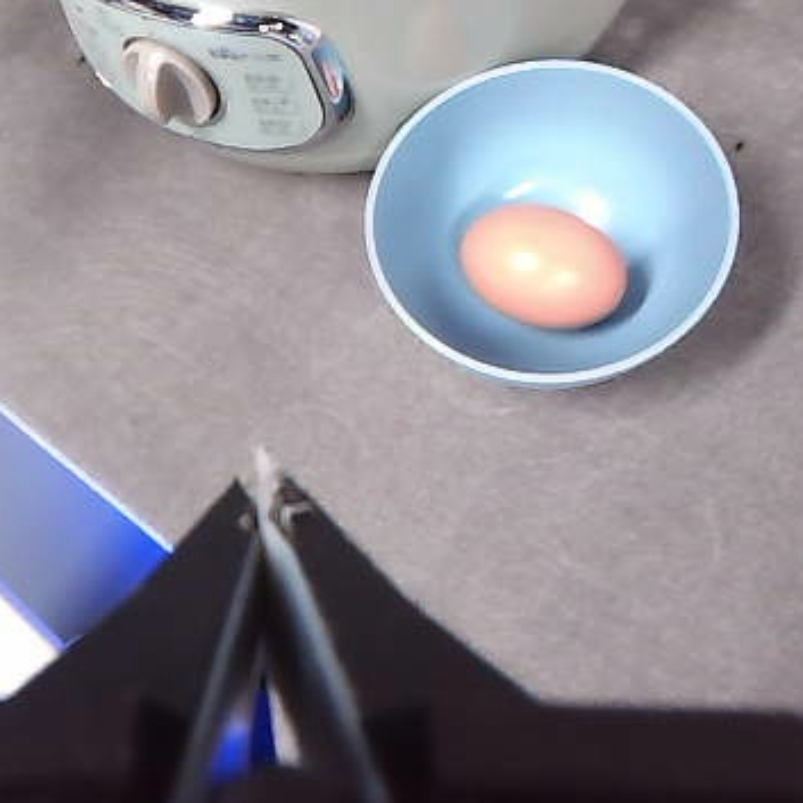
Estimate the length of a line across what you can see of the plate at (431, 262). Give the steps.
True size: about 12.1 cm
Opposite edges: (365, 224), (740, 224)
Size in the image = 740 - 365 = 375 px
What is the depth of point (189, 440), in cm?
40.4
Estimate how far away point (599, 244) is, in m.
0.353
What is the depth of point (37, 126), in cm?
49.5
